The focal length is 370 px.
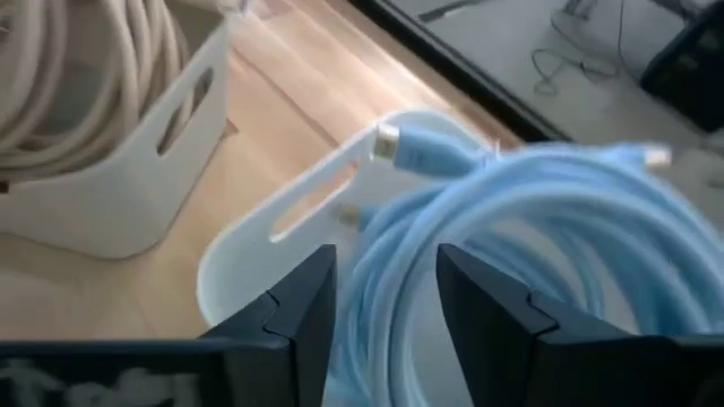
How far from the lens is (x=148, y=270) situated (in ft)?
0.631

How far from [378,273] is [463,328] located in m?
0.042

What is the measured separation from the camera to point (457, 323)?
0.097m

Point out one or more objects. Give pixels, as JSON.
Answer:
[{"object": "light blue cable coils", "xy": [532, 226]}]

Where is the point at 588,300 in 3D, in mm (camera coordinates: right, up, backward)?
(99, -43, -158)

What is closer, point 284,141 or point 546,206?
point 546,206

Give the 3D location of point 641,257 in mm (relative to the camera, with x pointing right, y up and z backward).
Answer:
(100, -20, -129)

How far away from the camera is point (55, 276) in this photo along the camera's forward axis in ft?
0.594

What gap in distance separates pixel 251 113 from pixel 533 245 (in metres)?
0.205

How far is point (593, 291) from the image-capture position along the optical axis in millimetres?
156

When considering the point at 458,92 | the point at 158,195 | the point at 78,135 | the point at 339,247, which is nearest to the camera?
the point at 78,135

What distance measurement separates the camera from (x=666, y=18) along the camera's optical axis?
99.50 inches

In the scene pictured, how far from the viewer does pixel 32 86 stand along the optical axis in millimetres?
151

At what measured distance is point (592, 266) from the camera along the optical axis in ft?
0.495

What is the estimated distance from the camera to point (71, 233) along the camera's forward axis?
0.558 feet

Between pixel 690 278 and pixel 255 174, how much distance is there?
218mm

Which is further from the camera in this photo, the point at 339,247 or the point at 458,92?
the point at 458,92

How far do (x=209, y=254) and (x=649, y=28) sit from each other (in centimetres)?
325.7
